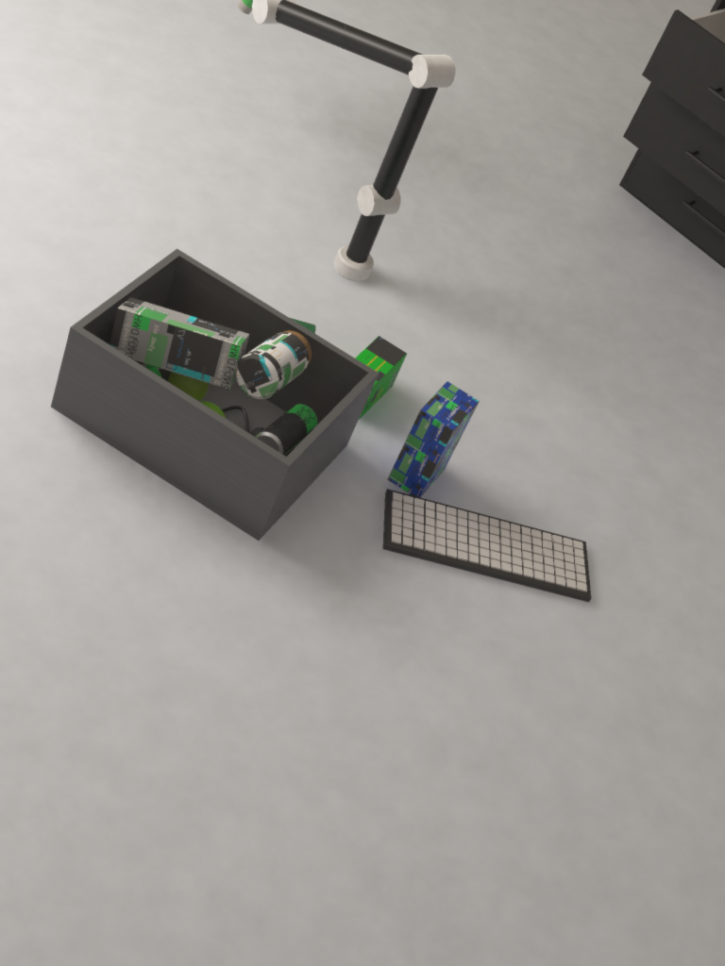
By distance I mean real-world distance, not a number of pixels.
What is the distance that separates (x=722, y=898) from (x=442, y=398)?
2.892 ft

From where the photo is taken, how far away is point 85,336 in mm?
2289

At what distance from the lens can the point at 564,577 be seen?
2.492 meters

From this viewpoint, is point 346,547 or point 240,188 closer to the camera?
point 346,547

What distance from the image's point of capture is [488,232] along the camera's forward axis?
3.177 meters

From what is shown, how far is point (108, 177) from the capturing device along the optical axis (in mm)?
2881

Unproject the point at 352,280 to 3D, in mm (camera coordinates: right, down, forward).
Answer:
(-19, -388, 2902)

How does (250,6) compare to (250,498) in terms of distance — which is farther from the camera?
(250,6)

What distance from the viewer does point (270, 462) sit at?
224.9cm

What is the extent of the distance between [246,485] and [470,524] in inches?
16.36

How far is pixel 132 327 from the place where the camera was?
2.346m

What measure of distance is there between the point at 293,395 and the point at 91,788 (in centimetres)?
83.8

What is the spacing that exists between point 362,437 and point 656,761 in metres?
0.735

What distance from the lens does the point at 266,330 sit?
2499 millimetres

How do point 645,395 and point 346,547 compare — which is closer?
point 346,547

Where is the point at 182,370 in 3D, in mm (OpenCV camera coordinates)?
(-280, -176, 2359)

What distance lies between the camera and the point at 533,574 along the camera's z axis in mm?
2473
